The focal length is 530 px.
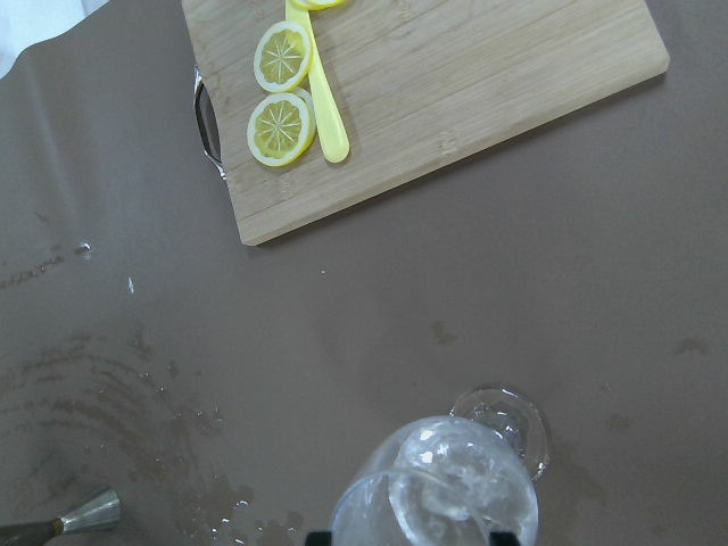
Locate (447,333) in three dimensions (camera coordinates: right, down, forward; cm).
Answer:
(5.9, 4.5, 38.0)

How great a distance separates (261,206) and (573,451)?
0.291 metres

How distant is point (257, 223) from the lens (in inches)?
16.88

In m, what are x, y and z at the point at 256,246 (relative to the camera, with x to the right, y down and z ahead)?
(-0.093, -0.021, 0.449)

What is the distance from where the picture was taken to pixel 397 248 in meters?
0.399

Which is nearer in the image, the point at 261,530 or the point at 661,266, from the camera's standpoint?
the point at 661,266

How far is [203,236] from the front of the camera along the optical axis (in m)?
0.472

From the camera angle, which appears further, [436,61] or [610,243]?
[436,61]

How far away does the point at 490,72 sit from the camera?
36.4 cm

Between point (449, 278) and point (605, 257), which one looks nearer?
point (605, 257)

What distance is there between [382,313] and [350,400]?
0.073m

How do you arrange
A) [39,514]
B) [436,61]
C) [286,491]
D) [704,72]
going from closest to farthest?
[704,72] < [436,61] < [286,491] < [39,514]

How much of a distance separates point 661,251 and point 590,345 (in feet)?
0.239

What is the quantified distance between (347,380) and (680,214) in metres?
0.255

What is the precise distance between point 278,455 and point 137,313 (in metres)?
0.195

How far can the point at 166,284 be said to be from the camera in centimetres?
48.6

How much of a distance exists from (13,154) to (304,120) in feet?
1.272

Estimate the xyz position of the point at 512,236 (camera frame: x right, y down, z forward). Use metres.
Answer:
(0.102, -0.025, 0.366)

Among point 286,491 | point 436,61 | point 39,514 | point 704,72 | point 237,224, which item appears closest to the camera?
point 704,72

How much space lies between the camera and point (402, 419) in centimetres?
38.8

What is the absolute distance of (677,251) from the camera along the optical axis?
0.326 metres

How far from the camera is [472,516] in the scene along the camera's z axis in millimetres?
187

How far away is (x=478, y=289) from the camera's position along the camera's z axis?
1.223 feet
